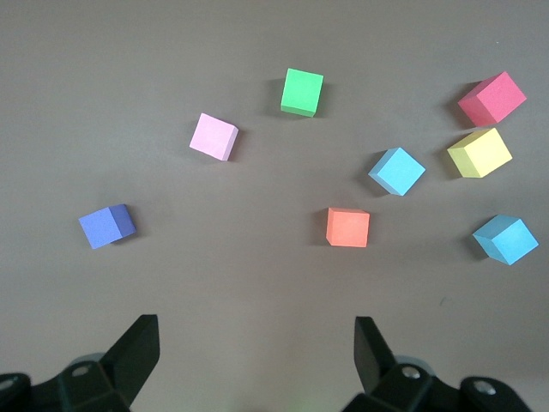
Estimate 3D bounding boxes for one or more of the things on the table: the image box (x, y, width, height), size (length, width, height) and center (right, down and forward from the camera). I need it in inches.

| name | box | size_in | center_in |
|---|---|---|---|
| light pink cube | [458, 72, 69, 54] | [2.8, 2.8, 2.4] | [14.7, -7.3, 22.8] |
| yellow cube | [448, 128, 64, 50] | [2.9, 2.8, 2.4] | [14.1, -3.7, 23.2] |
| light blue cube | [79, 204, 57, 45] | [2.8, 2.4, 2.3] | [-12.0, 1.4, 24.4] |

